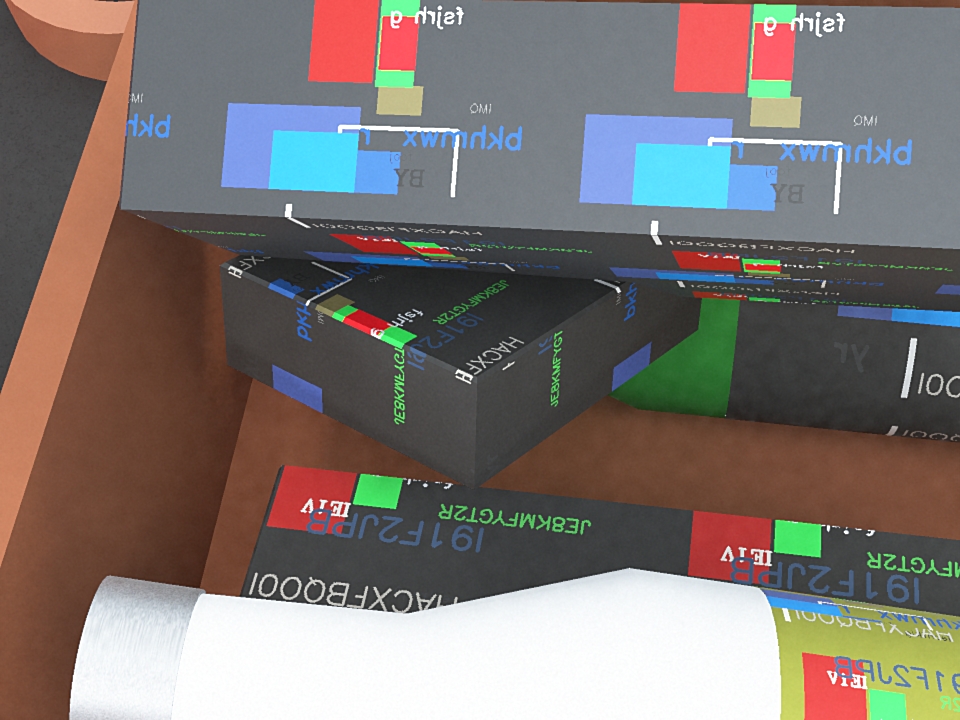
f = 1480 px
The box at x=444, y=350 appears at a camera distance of 0.291 m.
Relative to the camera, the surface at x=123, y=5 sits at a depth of 0.473 m.
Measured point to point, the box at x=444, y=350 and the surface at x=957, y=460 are 0.176 m apart.
